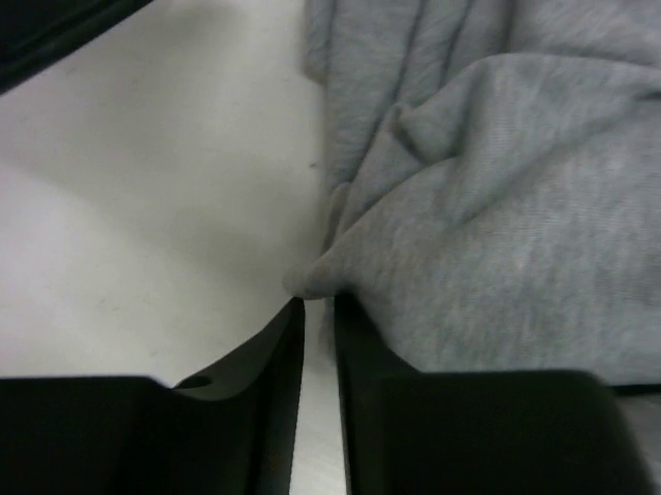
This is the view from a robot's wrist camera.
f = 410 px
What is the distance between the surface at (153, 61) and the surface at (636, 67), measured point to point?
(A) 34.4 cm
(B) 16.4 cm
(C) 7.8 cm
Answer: (B) 16.4 cm
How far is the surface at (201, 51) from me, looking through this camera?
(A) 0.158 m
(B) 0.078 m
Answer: (A) 0.158 m
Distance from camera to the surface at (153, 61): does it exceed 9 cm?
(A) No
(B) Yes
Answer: (B) Yes
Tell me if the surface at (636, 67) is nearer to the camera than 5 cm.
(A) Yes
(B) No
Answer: (B) No
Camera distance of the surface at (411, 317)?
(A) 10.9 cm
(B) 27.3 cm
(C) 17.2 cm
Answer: (A) 10.9 cm
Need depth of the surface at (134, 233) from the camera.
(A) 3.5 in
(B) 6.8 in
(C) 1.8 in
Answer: (B) 6.8 in
